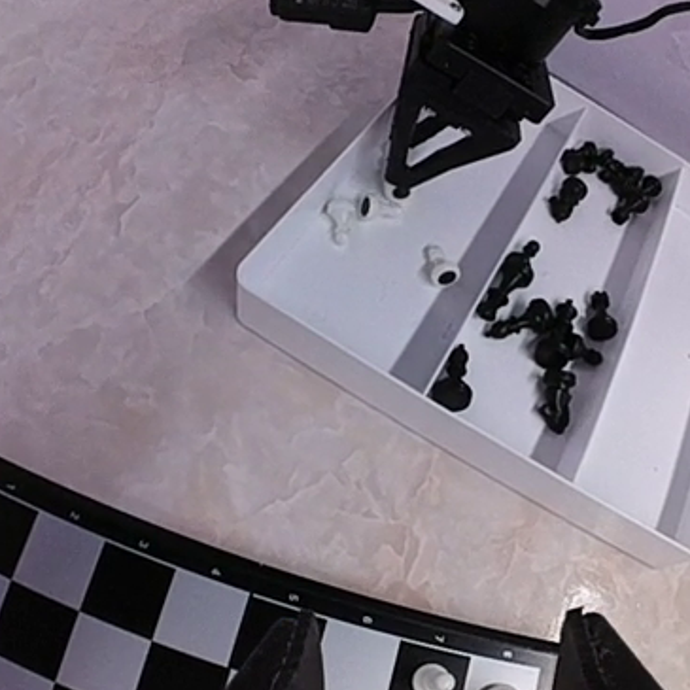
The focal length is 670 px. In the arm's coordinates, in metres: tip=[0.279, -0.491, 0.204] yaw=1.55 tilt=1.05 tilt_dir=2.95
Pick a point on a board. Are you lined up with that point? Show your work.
Board: pixel (65, 634)
Going straight down, the gripper lands at: (308, 674)
Error right in the image ≈ -0.100 m
Error up in the image ≈ 0.004 m
Image right, in the arm's axes = (cos(yaw), sin(yaw)) = (cos(1.55), sin(1.55)) = (0.021, 1.000)
Image up, in the arm's axes = (-sin(yaw), cos(yaw)) = (-1.000, 0.021)
Move = error right × image right + error up × image up = -0.100 × (0.021, 1.000) + 0.004 × (-1.000, 0.021) = (-0.006, -0.100) m
Target = tip + move = (0.279, -0.491) + (-0.006, -0.100) = (0.273, -0.591) m
Length of the move = √((-0.006)² + (-0.100)²) = 0.100 m
Lined up (within 0.02 m)? 0.100 ≥ 0.02, so no
